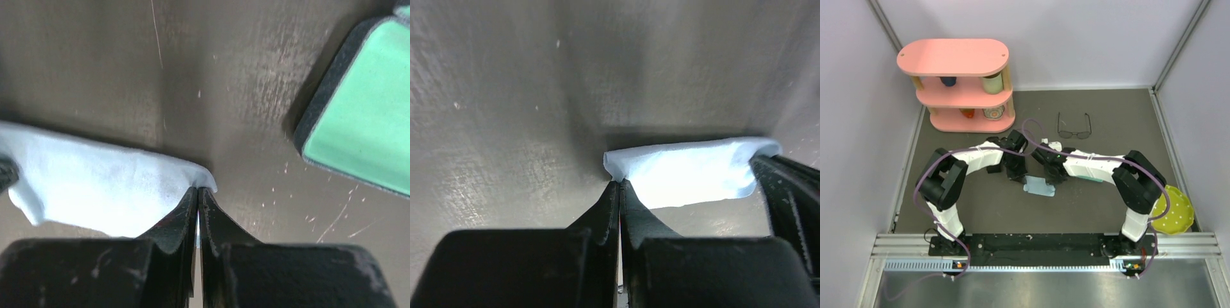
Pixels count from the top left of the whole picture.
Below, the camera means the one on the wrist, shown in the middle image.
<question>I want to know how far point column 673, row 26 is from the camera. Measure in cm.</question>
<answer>9.8 cm</answer>
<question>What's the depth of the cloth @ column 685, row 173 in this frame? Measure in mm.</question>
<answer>169 mm</answer>
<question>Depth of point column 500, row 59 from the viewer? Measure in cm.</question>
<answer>8.6 cm</answer>
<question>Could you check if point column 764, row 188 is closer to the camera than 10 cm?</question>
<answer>no</answer>
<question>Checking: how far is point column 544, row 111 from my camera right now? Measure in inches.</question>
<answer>4.2 in</answer>
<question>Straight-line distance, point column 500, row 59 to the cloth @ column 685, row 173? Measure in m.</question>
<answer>0.128 m</answer>
